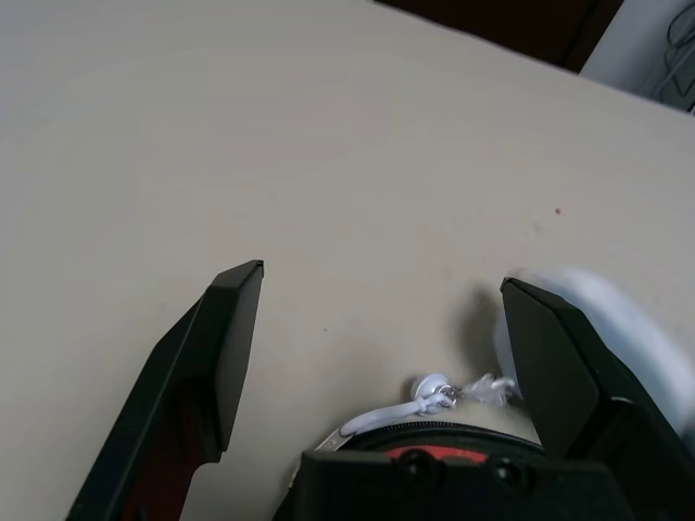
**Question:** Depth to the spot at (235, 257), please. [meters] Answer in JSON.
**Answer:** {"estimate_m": 0.266}

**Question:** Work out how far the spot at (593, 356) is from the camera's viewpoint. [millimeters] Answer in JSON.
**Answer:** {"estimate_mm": 87}

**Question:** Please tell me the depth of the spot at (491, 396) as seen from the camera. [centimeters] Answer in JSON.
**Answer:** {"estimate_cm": 22.7}

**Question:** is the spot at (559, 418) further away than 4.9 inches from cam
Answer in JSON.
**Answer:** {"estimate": false}

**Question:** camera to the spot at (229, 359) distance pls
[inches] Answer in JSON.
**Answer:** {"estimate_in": 3.6}

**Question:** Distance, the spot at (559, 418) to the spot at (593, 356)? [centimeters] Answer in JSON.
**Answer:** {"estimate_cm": 1.6}

